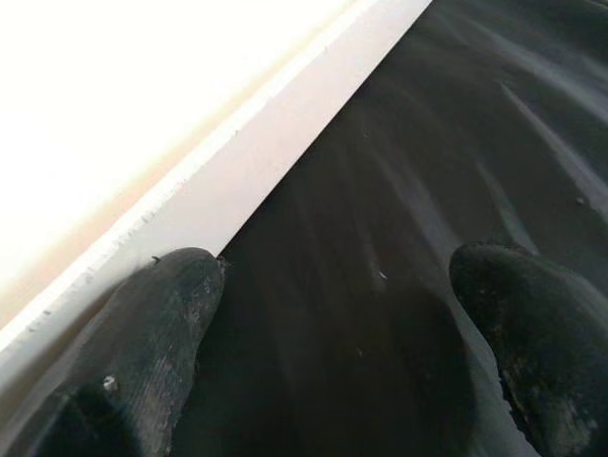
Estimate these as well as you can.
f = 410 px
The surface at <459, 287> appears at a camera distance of 9.4 cm.
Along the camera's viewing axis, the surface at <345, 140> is 14.8 cm out.
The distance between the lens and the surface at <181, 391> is 7.1 cm.
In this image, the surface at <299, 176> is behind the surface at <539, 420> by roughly 7.2 cm.
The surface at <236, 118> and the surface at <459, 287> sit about 6.5 cm from each other.
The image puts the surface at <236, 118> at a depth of 9.8 cm.
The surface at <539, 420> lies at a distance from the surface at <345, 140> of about 10.6 cm.
